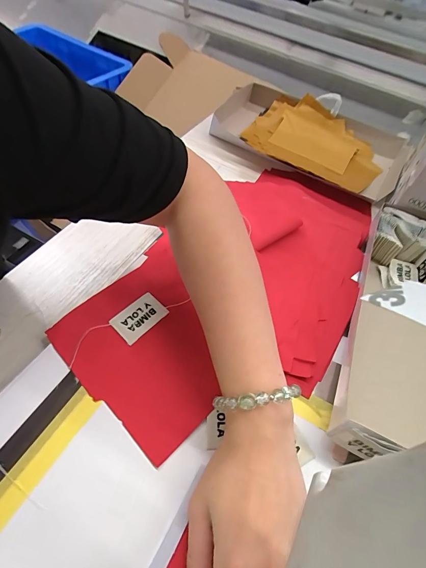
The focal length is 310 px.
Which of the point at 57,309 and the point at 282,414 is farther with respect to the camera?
the point at 57,309

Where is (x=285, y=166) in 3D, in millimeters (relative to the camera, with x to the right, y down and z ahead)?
(118, -192, 509)

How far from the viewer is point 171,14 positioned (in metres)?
0.921

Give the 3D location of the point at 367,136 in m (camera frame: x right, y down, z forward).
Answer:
(0.301, -0.287, 0.604)

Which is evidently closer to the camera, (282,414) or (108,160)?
(108,160)

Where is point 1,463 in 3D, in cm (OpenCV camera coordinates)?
(-16.0, 13.6, 23.5)

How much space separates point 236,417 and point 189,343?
0.314 ft

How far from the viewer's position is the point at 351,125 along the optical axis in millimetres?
607

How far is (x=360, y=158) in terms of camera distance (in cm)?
57.8

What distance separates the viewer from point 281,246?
382mm

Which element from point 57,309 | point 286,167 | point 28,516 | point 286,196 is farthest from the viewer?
point 286,167

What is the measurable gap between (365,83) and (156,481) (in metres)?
1.132

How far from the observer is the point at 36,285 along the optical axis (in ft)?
1.148

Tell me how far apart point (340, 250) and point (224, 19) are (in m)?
0.946

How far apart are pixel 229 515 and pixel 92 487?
0.360 ft

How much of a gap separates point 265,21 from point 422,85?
1.659 ft

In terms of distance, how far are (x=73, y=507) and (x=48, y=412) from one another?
0.074 m

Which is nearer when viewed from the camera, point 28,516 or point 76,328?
point 28,516

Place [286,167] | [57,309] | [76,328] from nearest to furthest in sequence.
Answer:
[76,328] < [57,309] < [286,167]

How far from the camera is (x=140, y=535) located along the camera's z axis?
0.220 meters

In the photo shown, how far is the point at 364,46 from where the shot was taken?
88.4cm

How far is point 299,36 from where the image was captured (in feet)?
3.341

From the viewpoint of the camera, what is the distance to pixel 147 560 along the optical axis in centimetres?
21.2
